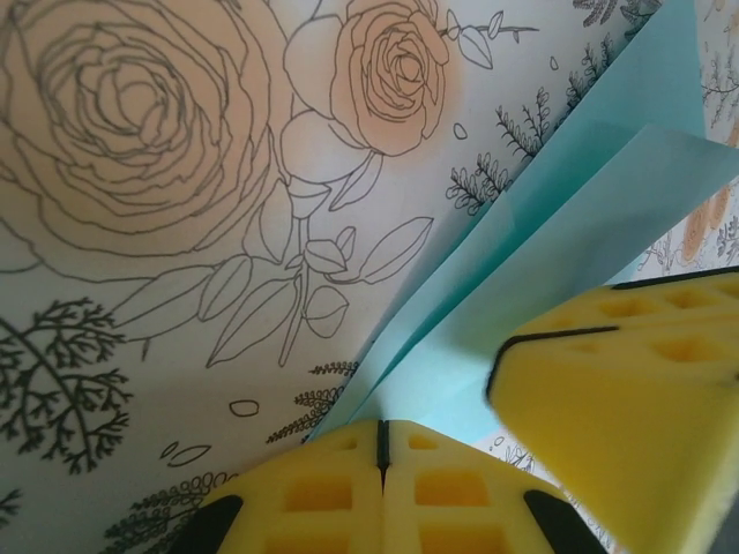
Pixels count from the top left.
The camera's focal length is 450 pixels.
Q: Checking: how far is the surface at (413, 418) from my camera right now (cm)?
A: I'd say 10.2 centimetres.
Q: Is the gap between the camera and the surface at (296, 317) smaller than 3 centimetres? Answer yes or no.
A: no
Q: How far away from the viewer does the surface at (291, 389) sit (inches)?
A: That's 3.1 inches.
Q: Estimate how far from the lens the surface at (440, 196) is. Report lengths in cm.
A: I'd say 9.1 centimetres.
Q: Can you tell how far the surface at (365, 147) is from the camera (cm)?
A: 7.6 centimetres or so.
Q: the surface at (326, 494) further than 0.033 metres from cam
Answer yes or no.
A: yes
